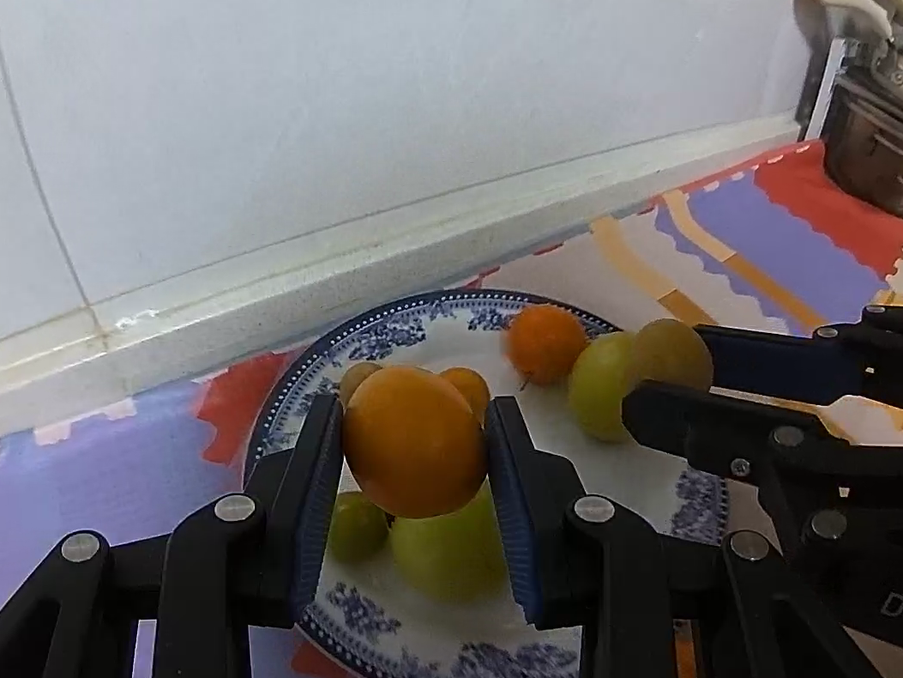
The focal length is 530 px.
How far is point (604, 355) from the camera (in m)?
0.222
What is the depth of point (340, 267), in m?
0.278
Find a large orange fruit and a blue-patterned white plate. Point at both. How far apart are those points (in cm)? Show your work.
Large orange fruit: at (412, 435), depth ≈ 10.5 cm
Blue-patterned white plate: at (473, 656), depth ≈ 15.5 cm
Difference across the image ≈ 10.7 cm
Depth difference = 15.5 - 10.5 = 5.0 cm
Straight-line distance = √(difference across the image² + depth difference²) = √(10.7² + 5.0²) = 11.8 cm
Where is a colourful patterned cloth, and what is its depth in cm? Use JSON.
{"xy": [760, 245], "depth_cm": 37.0}
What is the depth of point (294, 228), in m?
0.264
